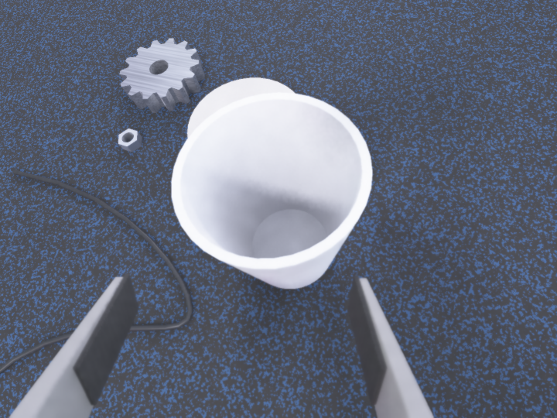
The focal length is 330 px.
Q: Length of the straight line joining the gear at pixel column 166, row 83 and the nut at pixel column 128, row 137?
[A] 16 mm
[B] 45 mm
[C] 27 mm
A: [B] 45 mm
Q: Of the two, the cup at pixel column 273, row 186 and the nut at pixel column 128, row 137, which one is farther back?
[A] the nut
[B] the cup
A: [A] the nut
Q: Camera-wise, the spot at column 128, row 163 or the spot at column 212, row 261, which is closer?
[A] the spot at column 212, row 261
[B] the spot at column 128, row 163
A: [A] the spot at column 212, row 261
